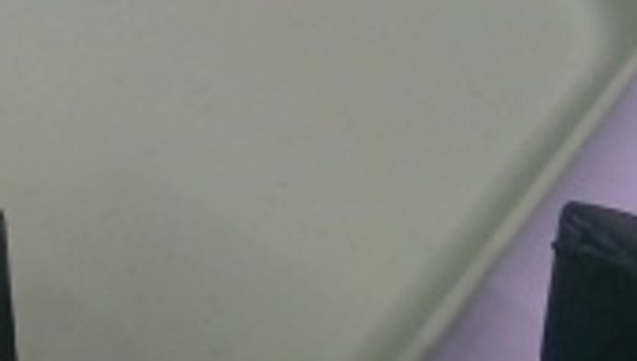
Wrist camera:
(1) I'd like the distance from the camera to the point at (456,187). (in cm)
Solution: 15.8 cm
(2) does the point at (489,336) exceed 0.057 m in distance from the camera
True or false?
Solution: true
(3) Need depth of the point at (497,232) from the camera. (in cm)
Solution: 14.2 cm
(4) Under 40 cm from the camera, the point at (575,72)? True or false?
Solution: true
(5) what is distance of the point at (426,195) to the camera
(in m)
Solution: 0.155 m
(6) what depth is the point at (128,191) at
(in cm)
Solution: 14.1 cm
